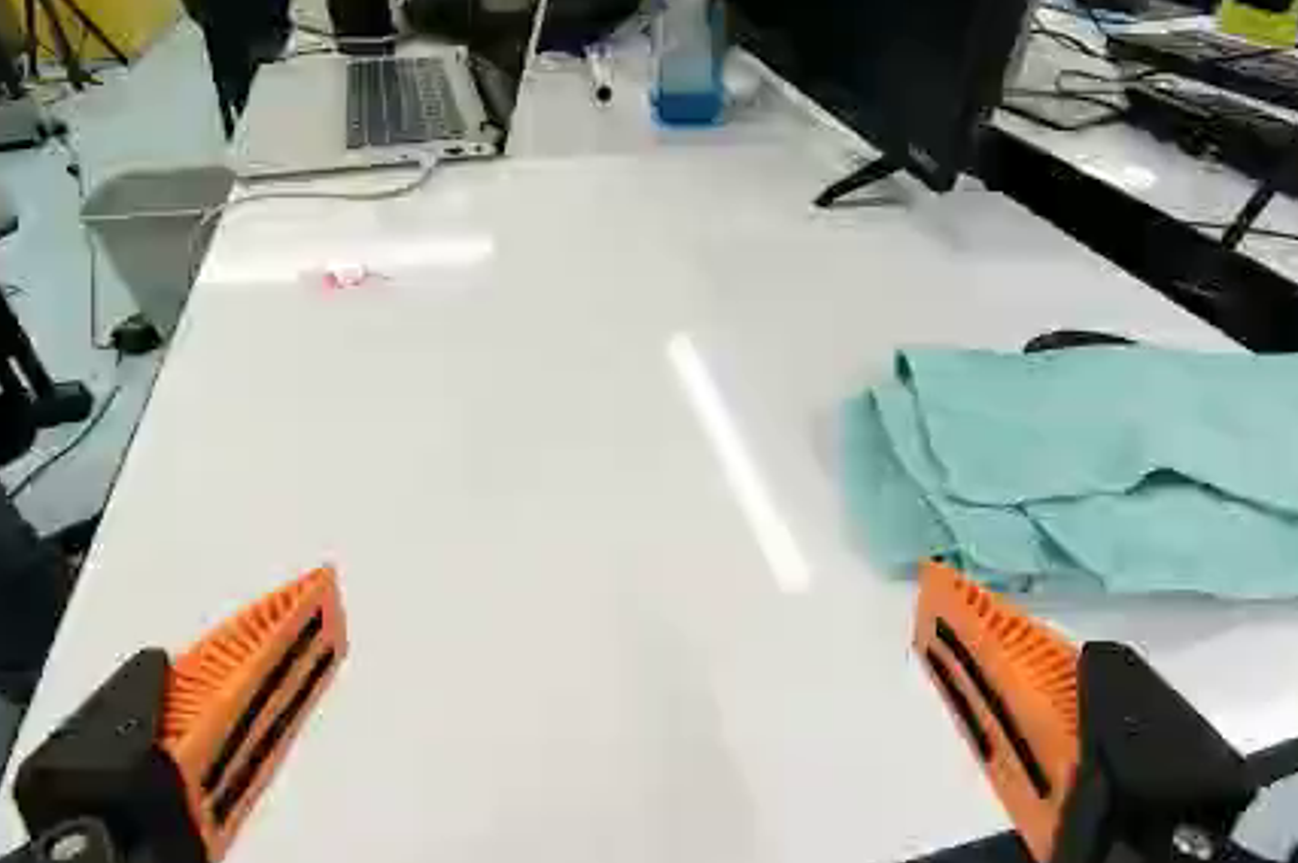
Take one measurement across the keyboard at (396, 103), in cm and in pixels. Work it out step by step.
Physical size ~ 10.3 cm
Opposite edges: (348, 103), (454, 103)
Size in the image = 454 - 348 = 106 px
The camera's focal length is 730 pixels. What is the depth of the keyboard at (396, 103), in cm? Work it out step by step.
Depth = focal length * physical size / size in the image = 730 * 10.3 / 106 = 70.9 cm
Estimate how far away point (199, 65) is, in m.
3.679
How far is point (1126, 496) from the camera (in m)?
0.280
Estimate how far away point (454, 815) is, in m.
0.210
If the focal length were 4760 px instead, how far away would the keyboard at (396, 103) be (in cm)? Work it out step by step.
Depth = focal length * physical size / size in the image = 4760 * 10.3 / 106 = 462.5 cm
